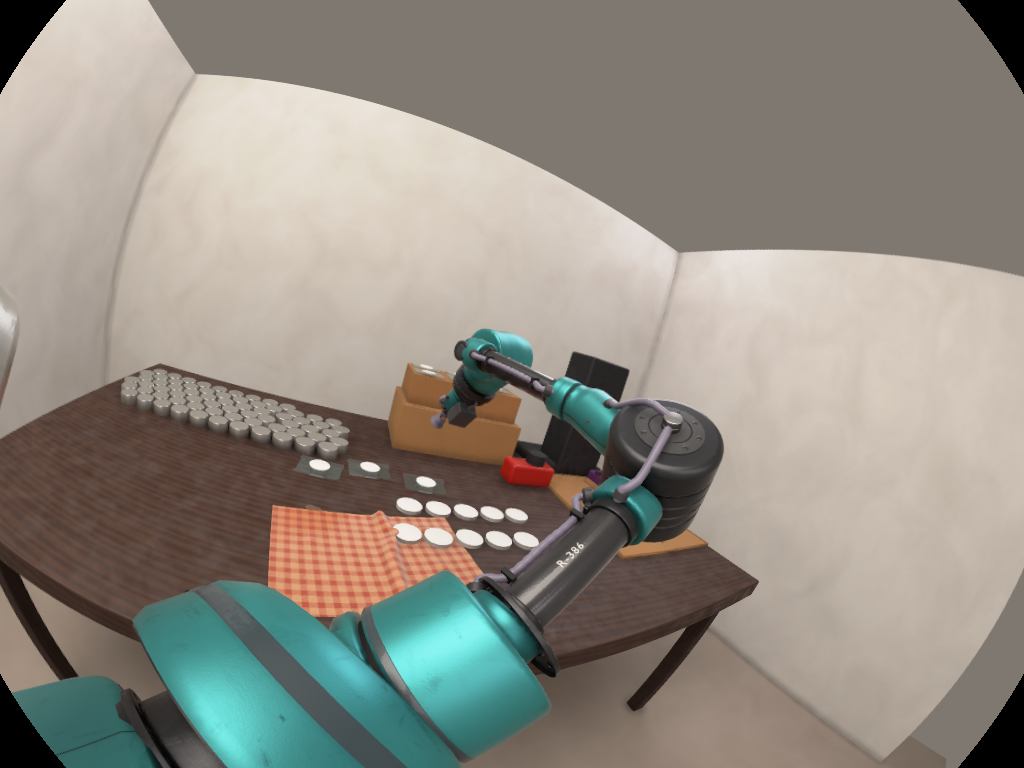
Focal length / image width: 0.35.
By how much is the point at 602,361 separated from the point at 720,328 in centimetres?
123.2

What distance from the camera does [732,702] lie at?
0.947 metres

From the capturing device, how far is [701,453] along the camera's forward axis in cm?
22.0

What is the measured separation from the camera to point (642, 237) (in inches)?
92.71

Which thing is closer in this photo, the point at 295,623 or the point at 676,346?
the point at 295,623

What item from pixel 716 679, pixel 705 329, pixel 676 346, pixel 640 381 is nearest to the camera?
pixel 716 679

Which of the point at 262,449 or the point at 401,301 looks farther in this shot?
the point at 401,301

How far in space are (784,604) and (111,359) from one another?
13.351ft

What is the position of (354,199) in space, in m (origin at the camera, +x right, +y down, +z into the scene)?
(-0.847, -0.992, 1.601)

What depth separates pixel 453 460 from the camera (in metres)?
1.299

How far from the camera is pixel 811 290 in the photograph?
4.879 ft

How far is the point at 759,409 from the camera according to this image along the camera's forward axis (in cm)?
171.9

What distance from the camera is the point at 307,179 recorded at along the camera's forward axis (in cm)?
146.5

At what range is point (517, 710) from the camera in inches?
4.22

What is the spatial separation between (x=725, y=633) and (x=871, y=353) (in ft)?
5.702

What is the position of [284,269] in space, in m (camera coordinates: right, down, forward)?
(-1.205, -0.606, 1.544)

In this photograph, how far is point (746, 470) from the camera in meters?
1.706

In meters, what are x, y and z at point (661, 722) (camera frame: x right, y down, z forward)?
(0.607, 1.374, 0.875)

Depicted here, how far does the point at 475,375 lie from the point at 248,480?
0.662 meters

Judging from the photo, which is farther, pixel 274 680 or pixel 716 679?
pixel 716 679

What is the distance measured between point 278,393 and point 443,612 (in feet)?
6.534

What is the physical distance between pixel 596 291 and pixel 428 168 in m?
1.336

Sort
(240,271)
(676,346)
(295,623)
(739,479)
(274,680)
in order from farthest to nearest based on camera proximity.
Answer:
(676,346), (739,479), (240,271), (295,623), (274,680)
